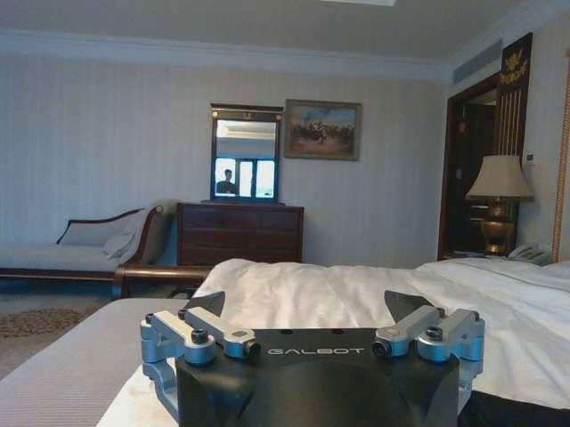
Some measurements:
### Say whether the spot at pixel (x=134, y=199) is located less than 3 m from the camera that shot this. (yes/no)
no

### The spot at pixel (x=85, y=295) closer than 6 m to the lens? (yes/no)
yes

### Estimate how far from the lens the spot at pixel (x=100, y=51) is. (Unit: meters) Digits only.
3.53

